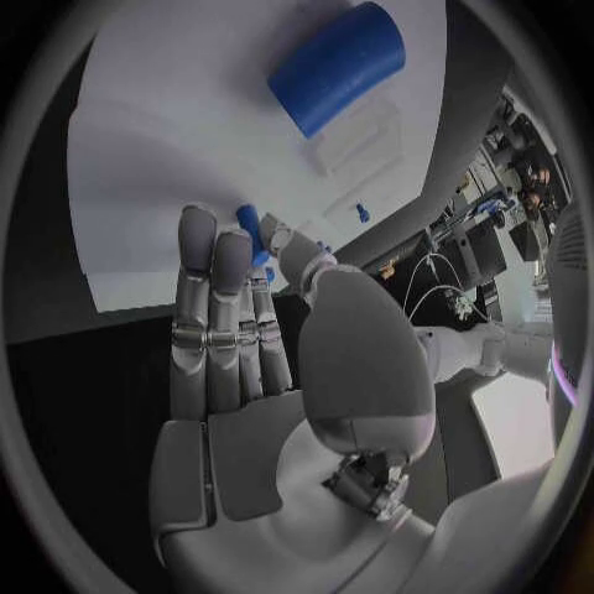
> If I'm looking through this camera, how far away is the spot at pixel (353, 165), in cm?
Roughly 13.3 cm.
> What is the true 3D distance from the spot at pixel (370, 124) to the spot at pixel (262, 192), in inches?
Roughly 3.9 in in a straight line.
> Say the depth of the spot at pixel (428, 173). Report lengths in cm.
Around 18.6 cm.
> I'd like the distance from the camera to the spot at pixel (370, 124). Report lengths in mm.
Maybe 96 mm.
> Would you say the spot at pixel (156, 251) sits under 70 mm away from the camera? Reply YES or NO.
NO
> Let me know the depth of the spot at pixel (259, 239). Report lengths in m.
The depth is 0.115 m.
